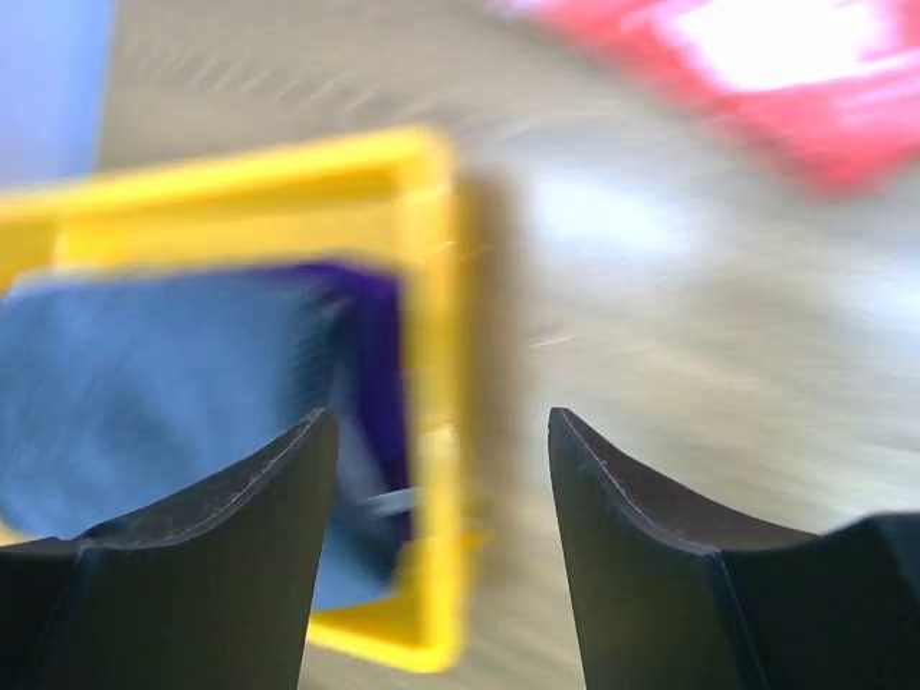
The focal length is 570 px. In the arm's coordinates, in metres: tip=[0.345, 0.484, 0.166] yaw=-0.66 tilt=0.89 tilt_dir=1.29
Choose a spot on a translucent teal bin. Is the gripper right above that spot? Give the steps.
Translucent teal bin: pixel (52, 39)
Going straight down, the gripper lands at: (572, 370)
Gap right in the image ≈ -0.369 m
Gap up in the image ≈ 0.226 m
Image right, in the arm's axes = (cos(yaw), sin(yaw)) = (cos(-0.66), sin(-0.66)) = (0.790, -0.613)
Image up, in the arm's axes = (-sin(yaw), cos(yaw)) = (0.613, 0.790)
Move = gap right × image right + gap up × image up = -0.369 × (0.790, -0.613) + 0.226 × (0.613, 0.790) = (-0.153, 0.405) m
Target = tip + move = (0.345, 0.484) + (-0.153, 0.405) = (0.192, 0.889) m
Distance to move = √((-0.153)² + 0.405²) = 0.433 m
Lined up (within 0.02 m)? 0.433 ≥ 0.02, so no
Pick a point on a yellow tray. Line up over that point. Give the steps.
Yellow tray: pixel (368, 197)
Going straight down, the gripper lands at: (572, 370)
Gap right in the image ≈ -0.108 m
Gap up in the image ≈ 0.091 m
Image right, in the arm's axes = (cos(yaw), sin(yaw)) = (cos(-0.66), sin(-0.66)) = (0.790, -0.613)
Image up, in the arm's axes = (-sin(yaw), cos(yaw)) = (0.613, 0.790)
Move = gap right × image right + gap up × image up = -0.108 × (0.790, -0.613) + 0.091 × (0.613, 0.790) = (-0.030, 0.138) m
Target = tip + move = (0.345, 0.484) + (-0.030, 0.138) = (0.315, 0.622) m
Distance to move = √((-0.030)² + 0.138²) = 0.141 m
Lined up before the move (within 0.02 m)? 0.141 ≥ 0.02, so no
